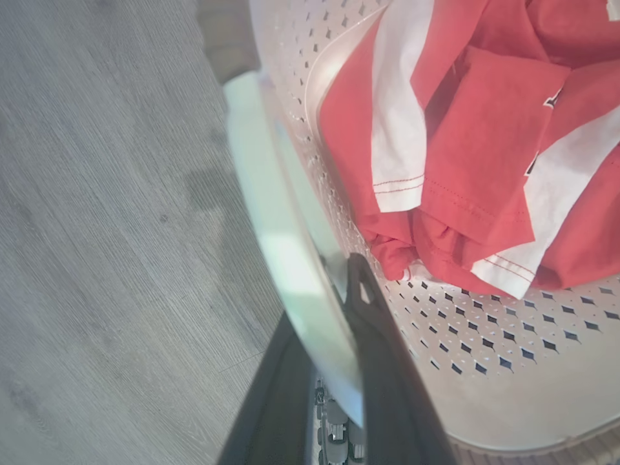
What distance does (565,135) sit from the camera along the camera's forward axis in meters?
0.137

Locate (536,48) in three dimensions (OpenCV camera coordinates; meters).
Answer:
(0.114, -0.093, 0.142)

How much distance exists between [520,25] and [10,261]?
58.2cm

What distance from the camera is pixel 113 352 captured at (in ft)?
1.531

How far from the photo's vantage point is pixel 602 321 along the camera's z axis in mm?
156

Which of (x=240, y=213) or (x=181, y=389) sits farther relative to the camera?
(x=181, y=389)

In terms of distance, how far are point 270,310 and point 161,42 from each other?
35.5 centimetres

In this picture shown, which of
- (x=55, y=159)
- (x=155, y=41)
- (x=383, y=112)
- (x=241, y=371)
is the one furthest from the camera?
(x=241, y=371)

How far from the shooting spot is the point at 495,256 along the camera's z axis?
0.172 m

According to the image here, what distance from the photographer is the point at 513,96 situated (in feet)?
0.449

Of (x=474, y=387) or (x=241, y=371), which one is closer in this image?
(x=474, y=387)

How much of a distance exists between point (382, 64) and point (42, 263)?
48.6 cm

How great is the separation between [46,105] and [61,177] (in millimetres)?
83

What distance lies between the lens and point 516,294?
0.176 meters

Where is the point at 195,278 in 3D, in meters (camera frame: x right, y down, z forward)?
(-0.149, 0.061, 0.438)

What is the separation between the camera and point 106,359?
469mm

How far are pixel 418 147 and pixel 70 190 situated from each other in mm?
428

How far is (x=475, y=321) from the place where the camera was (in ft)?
0.613

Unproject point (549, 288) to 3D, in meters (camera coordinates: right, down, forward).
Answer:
(0.150, 0.036, 0.182)

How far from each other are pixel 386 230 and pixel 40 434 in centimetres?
63.1

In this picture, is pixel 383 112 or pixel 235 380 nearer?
pixel 383 112

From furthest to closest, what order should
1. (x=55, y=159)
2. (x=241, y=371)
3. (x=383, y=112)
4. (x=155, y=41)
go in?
(x=241, y=371), (x=55, y=159), (x=155, y=41), (x=383, y=112)

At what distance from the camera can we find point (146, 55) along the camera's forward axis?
0.370 metres
